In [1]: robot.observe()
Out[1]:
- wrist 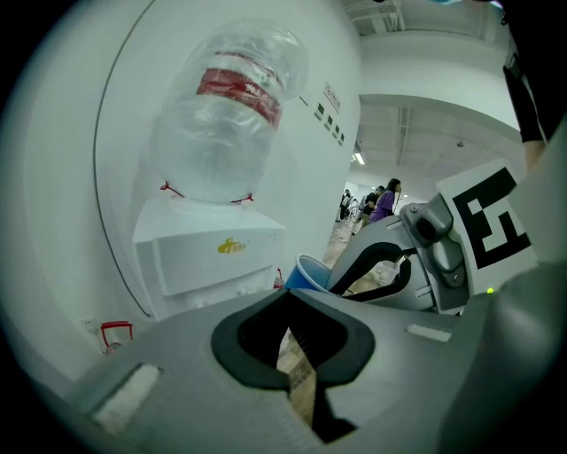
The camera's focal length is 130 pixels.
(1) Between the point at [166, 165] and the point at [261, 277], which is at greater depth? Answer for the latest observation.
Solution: point at [261, 277]
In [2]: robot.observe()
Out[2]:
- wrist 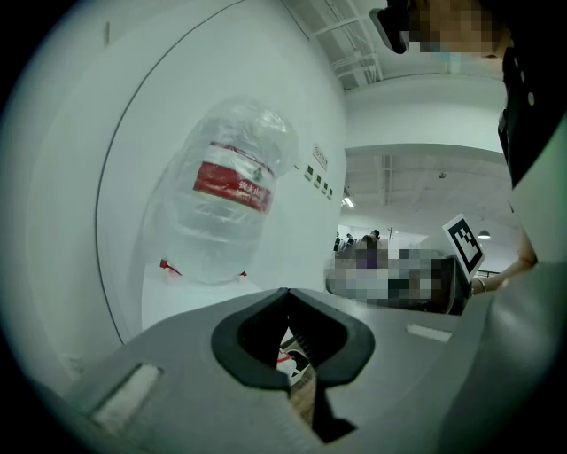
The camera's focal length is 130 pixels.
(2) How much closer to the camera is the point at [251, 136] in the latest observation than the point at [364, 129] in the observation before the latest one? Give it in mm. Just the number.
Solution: 2880
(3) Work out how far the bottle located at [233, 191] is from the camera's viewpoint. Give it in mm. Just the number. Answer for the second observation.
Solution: 224
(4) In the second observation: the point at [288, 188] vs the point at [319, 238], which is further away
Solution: point at [319, 238]
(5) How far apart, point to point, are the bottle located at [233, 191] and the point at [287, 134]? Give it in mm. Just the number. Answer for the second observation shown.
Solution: 189
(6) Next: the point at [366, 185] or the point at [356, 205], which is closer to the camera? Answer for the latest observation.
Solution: point at [366, 185]
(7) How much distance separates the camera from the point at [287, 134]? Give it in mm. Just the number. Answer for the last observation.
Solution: 278
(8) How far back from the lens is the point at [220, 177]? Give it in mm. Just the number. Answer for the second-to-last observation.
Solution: 224
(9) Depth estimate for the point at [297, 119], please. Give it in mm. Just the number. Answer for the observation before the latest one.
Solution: 563
